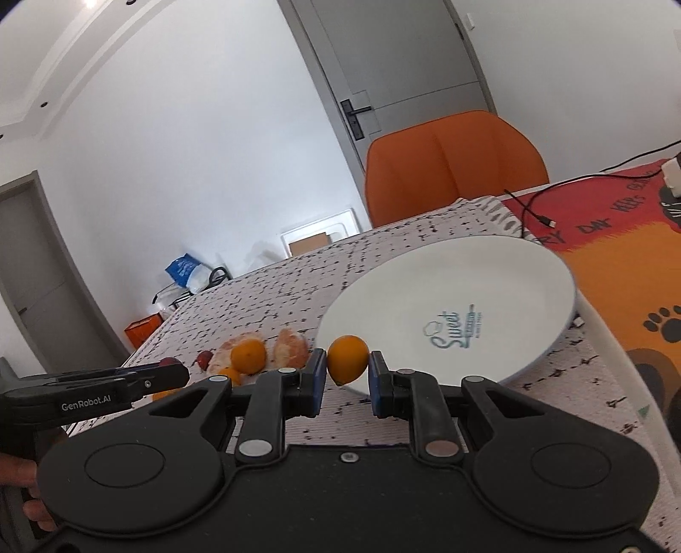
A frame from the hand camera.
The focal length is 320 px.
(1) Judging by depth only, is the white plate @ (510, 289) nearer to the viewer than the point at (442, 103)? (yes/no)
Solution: Yes
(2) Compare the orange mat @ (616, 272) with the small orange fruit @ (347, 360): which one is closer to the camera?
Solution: The small orange fruit
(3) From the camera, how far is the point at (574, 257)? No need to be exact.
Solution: ~11 inches
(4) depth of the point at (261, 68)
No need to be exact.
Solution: ~57 inches
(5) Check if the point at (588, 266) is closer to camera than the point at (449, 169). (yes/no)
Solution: Yes
